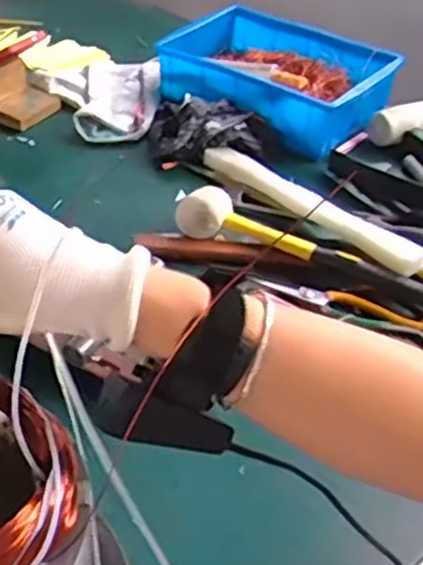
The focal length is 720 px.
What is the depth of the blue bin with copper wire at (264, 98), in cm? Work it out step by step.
Edge pixels: (158, 42), (379, 110)
Actual size ≈ 33.2 cm
Size in pixels = √((379 − 158)² + (110 − 42)²) = 231 px
Distance from the camera = focal length × actual size ÷ size in pixels = 720 × 33.2 ÷ 231 = 103.5 cm
